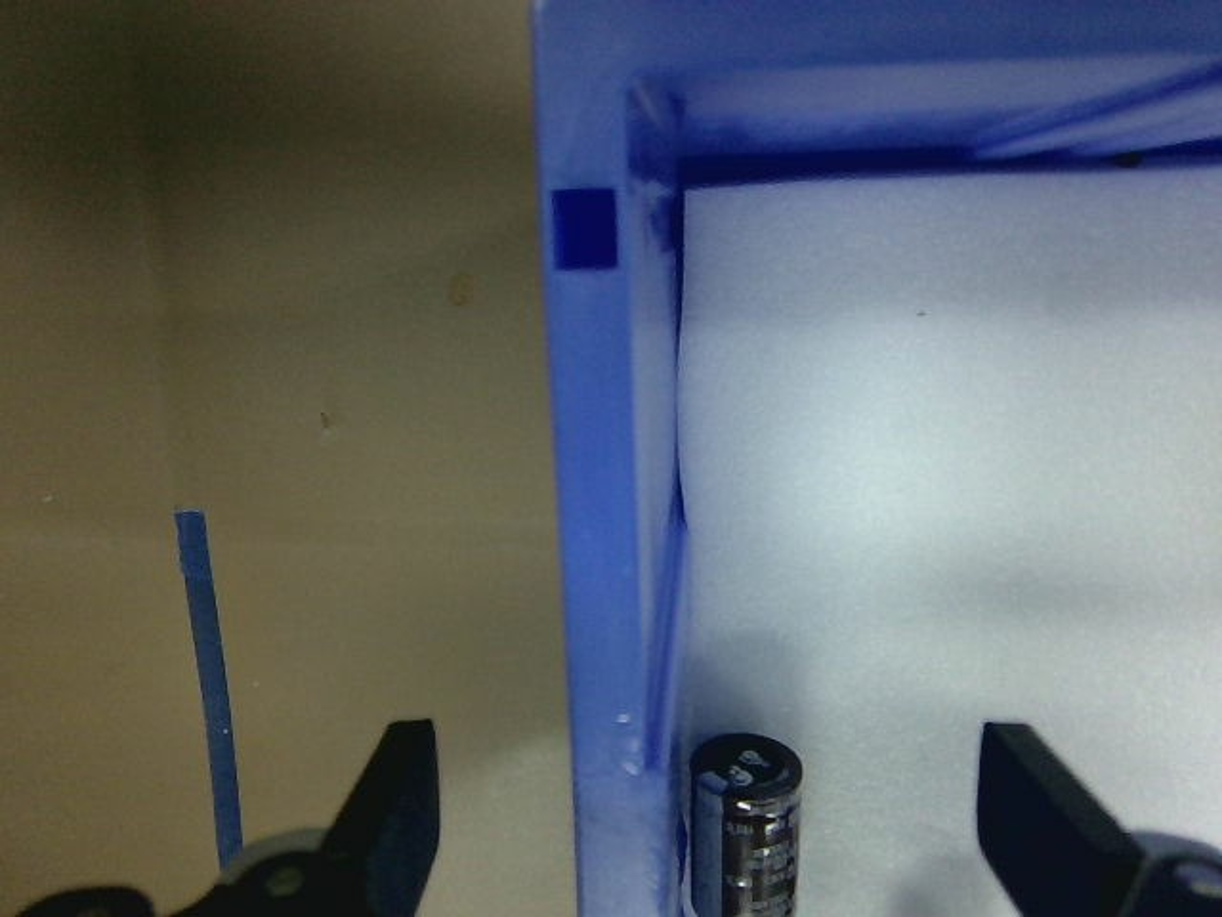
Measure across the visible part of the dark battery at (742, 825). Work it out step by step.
Actual size: about 2.9 cm
Opposite edges: (689, 824), (797, 828)
Apparent size = sqrt((797 - 689)^2 + (828 - 824)^2) = 108 px
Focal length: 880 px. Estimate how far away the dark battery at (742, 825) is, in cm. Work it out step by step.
Distance from the camera = focal length * actual size / apparent size = 880 * 2.9 / 108 = 23.6 cm
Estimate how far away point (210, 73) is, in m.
0.249
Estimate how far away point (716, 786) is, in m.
0.236
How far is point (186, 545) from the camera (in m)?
0.284
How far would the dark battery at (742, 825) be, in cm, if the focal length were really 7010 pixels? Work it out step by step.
Distance from the camera = focal length * actual size / apparent size = 7010 * 2.9 / 108 = 188.2 cm
